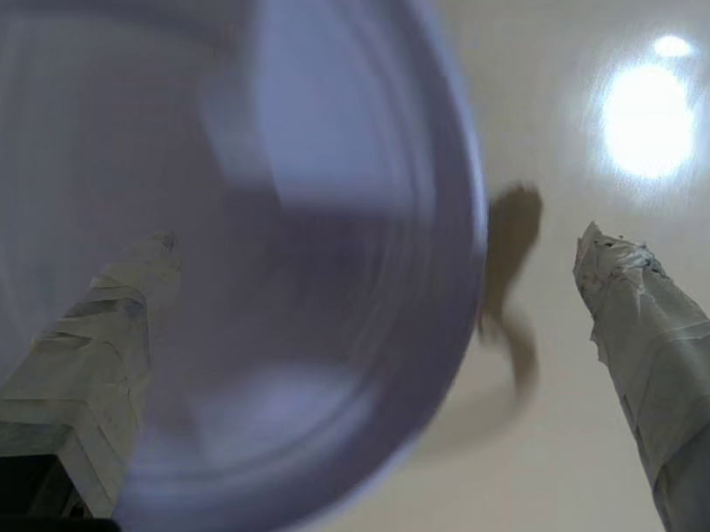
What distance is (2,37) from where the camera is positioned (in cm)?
13.7

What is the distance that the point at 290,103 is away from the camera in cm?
13.6

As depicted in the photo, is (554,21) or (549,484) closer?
(554,21)

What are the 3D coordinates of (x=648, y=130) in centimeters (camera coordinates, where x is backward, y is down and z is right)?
(-13.1, -3.1, 6.8)

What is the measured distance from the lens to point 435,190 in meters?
0.138

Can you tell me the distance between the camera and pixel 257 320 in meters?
0.160

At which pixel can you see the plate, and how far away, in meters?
(126, 182), 0.148 meters

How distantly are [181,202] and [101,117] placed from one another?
0.029 meters

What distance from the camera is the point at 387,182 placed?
14.1cm

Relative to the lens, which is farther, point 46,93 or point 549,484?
point 549,484

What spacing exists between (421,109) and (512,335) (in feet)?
0.214

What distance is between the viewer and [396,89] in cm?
13.2

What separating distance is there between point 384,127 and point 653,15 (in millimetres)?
62

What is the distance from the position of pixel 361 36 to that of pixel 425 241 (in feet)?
0.168

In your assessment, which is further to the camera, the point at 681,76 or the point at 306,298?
the point at 306,298

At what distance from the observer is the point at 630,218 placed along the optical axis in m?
0.139

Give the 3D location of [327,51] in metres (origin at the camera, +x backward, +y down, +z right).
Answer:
(-0.131, -0.050, -0.006)

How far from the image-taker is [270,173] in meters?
0.144
